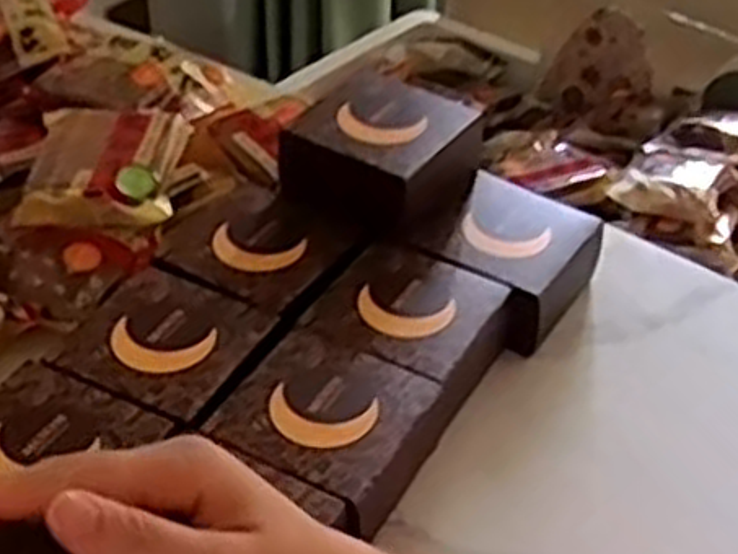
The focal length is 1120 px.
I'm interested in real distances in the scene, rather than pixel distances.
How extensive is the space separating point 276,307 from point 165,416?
0.090m

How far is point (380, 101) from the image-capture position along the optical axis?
651mm

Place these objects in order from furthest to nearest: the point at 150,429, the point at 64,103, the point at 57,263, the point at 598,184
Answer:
the point at 598,184
the point at 64,103
the point at 57,263
the point at 150,429

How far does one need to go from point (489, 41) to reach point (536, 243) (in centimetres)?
50.0

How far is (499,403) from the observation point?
1.966 feet

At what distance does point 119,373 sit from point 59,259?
106 mm

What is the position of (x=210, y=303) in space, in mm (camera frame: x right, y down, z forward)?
(-80, 14, 579)

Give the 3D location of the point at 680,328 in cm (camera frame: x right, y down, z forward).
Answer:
(17.9, 3.0, 63.6)

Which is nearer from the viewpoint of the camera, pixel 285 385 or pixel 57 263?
pixel 285 385

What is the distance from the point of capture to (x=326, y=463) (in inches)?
19.73

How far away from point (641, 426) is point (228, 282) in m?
0.230

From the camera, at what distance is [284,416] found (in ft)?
1.710

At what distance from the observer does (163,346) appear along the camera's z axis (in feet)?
1.816

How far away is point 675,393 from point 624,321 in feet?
0.191

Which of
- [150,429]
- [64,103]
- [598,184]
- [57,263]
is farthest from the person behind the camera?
[598,184]

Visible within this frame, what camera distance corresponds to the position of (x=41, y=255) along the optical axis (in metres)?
0.625

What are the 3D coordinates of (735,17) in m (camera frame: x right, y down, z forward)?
(0.338, -0.238, 1.026)

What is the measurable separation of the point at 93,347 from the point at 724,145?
0.562 meters

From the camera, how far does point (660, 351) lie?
2.042 ft

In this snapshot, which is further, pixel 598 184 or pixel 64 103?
pixel 598 184

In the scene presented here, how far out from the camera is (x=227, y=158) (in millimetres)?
723

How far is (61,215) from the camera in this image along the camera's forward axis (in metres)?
0.632
